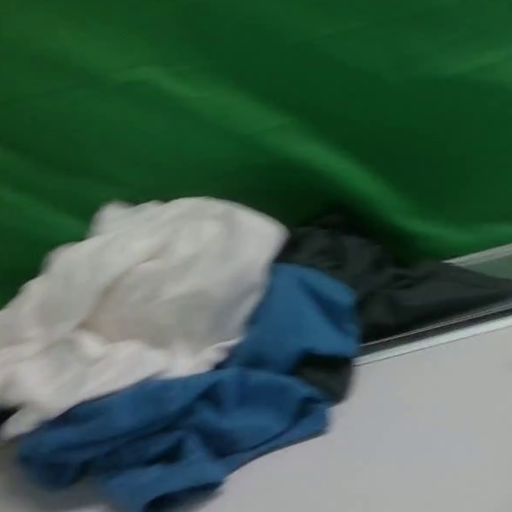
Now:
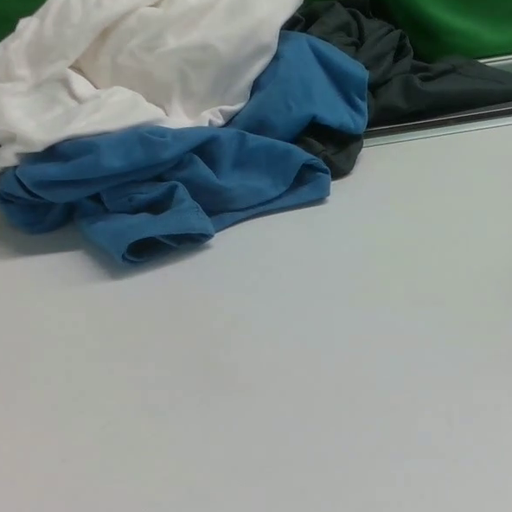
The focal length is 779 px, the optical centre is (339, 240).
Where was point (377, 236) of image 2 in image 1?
[380, 467]
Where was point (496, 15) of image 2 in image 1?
[464, 217]
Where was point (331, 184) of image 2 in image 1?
[331, 412]
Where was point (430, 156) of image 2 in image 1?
[419, 370]
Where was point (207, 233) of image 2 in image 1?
[217, 480]
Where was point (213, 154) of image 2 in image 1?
[217, 396]
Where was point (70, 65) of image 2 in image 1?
[78, 324]
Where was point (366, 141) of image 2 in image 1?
[358, 360]
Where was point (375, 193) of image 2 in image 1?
[373, 417]
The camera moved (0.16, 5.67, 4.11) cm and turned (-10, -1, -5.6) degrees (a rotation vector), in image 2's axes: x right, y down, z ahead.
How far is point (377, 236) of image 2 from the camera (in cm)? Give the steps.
In image 1: (380, 467)
Lens distortion: small
With the camera's turn undone = (380, 467) rotated by (10, 1, 5.6) degrees = (377, 329)
Parallax in y = 329 - 236 = 93 px
Pixels from centre = 329 - 240 = 89 px
Depth = (focal length · move down - pixels from centre · move ahead) / parallax = (779 · 5.67 - 89 · 4.11) / 93 = (4416.93 - 365.79) / 93 = 4051.14 / 93 = 43.6 cm
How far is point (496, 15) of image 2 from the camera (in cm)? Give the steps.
In image 1: (464, 217)
Lens distortion: small
With the camera's turn undone = (464, 217) rotated by (10, 1, 5.6) degrees = (489, 92)
Parallax in y = 92 - 15 = 77 px
Pixels from centre = 92 - 240 = -148 px
Depth = (focal length · move down - pixels from centre · move ahead) / parallax = (779 · 5.67 - (-148) · 4.11) / 77 = (4416.93 - (-608.28)) / 77 = 5025.21 / 77 = 65.3 cm
